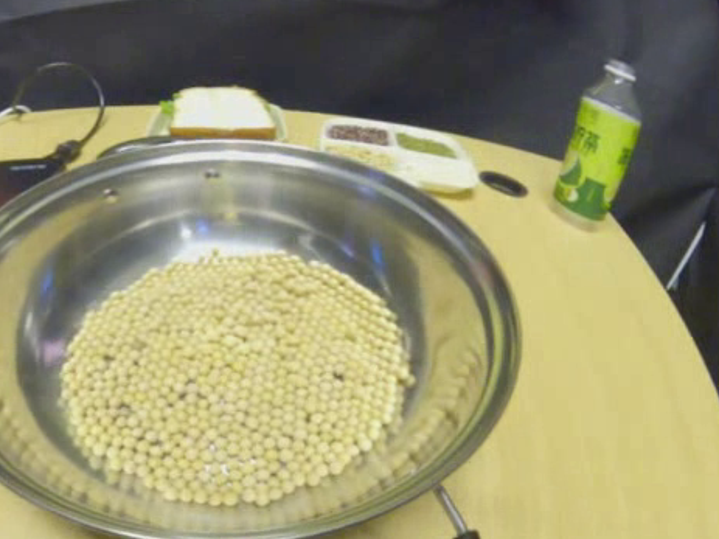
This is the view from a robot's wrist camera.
<question>Give the range difference of point column 392, row 177 relative to the steel pot near column 221, row 344. (Unit: millimetres) Number only.</question>
<answer>63</answer>
<question>Report the depth value at point column 97, row 107. (Unit: millimetres) Number only.</question>
<answer>625</answer>
<question>Work out how far point column 300, row 87 is from the camera's viewpoint. (Unit: millimetres) Number only.</question>
<answer>743</answer>
<question>Between point column 93, row 350 and point column 281, row 212, what's closest to the camera?</question>
<answer>point column 93, row 350</answer>
<question>distance the steel pot near column 221, row 344 and point column 392, row 177
(Unit: millimetres) Number only.</question>
<answer>164</answer>
<question>Along the viewing direction, how far away is point column 152, row 362 (millimetres)? Number only.</question>
<answer>242</answer>
